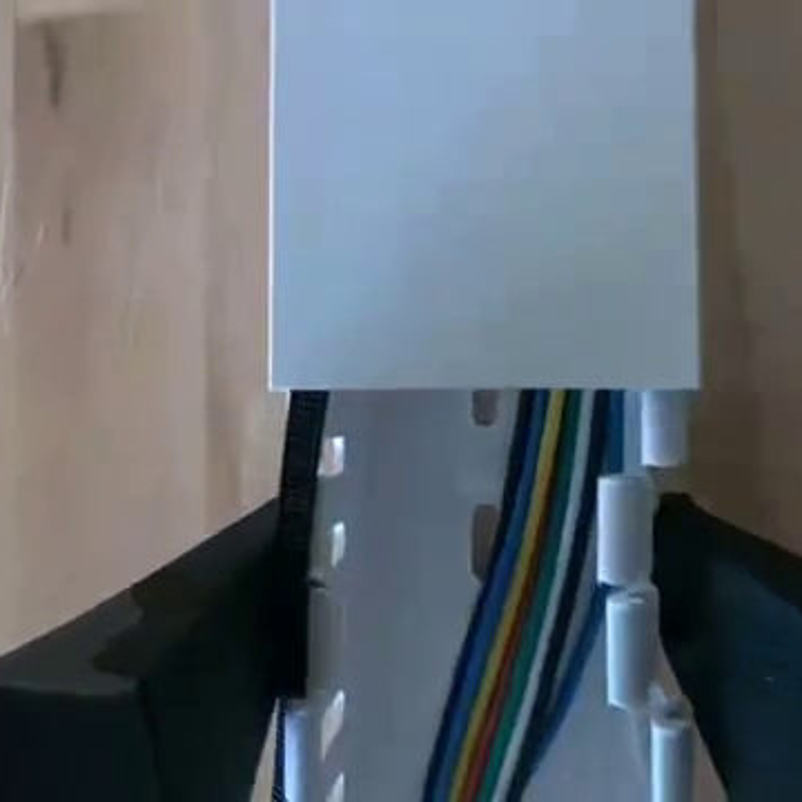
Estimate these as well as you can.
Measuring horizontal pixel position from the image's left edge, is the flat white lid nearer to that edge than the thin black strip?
No.
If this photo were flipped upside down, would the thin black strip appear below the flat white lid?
No.
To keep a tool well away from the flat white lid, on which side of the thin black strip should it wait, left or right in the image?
Left.
